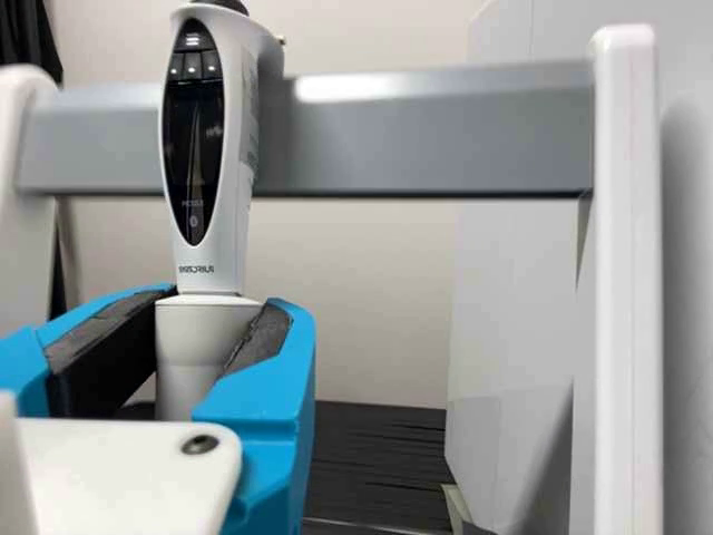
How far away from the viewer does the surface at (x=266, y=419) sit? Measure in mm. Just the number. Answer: 74
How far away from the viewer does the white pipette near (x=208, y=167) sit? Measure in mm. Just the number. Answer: 127
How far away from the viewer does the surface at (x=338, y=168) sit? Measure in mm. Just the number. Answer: 197
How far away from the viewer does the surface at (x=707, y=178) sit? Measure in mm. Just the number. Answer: 179
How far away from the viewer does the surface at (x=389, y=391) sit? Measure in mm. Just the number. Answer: 897
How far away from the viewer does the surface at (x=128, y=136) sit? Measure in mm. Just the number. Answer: 218
